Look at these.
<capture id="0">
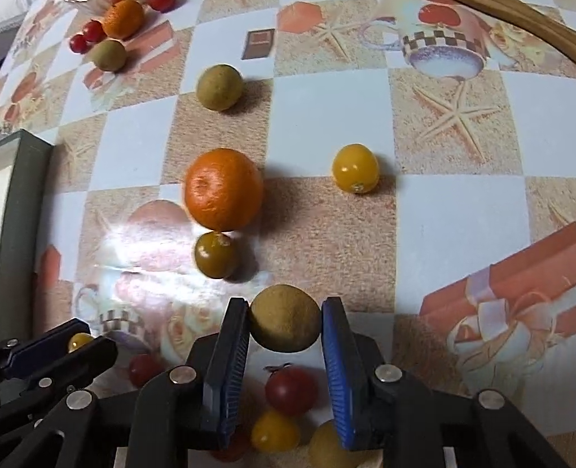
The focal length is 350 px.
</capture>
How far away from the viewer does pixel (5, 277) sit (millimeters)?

188 millimeters

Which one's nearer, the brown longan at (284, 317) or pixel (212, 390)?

Pixel (212, 390)

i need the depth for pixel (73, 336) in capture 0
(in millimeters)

159 millimeters

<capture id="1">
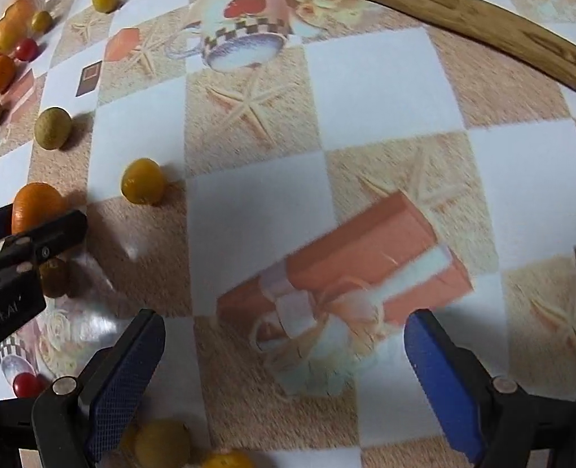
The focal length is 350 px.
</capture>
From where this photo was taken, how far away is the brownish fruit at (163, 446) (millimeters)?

118 millimeters

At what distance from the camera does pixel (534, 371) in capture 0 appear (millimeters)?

120 millimeters

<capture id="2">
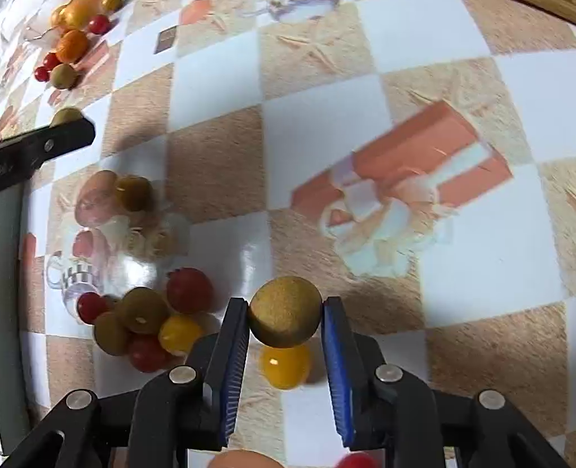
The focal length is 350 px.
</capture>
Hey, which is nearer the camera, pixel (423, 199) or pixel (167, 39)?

Pixel (423, 199)

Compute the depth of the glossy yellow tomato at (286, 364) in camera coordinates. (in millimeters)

134 millimeters

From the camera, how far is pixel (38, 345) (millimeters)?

217 millimeters

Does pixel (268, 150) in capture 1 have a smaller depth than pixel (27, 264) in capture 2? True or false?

True

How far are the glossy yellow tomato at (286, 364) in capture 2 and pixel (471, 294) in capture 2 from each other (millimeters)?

82 millimeters

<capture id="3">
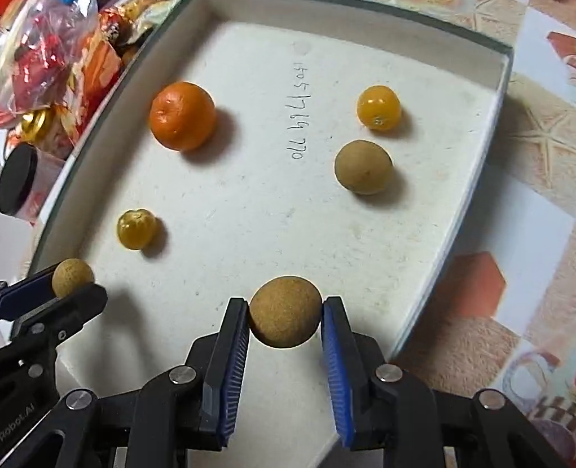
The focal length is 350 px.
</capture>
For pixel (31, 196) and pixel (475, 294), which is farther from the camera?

Pixel (31, 196)

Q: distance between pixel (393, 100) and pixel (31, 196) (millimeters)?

396 millimeters

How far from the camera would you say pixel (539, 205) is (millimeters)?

135 millimeters

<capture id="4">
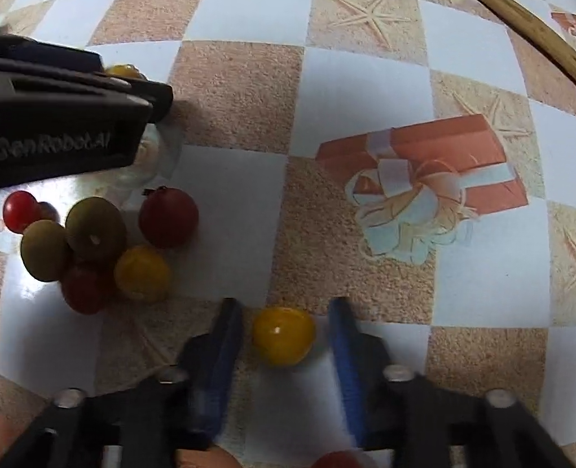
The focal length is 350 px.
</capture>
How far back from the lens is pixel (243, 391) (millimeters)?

121 millimeters

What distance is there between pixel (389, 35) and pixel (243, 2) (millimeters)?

86 millimeters

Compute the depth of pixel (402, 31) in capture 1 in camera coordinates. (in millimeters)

150 millimeters

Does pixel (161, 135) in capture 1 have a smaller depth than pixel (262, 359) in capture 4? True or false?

False

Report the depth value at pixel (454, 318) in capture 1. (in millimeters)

124 millimeters

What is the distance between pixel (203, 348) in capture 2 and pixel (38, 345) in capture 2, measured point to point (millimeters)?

227 millimeters

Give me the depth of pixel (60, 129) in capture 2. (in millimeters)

158 millimeters

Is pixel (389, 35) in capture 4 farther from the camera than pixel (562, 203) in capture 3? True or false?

True

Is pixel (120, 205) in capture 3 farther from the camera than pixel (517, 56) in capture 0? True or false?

True

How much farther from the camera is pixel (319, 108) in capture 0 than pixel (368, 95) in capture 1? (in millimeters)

27 millimeters

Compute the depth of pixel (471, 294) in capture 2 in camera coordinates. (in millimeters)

130 millimeters

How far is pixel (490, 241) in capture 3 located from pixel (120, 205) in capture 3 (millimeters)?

215 millimeters

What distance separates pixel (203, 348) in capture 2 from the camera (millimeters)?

91 millimeters

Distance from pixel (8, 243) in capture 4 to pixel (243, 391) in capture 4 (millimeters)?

136 millimeters

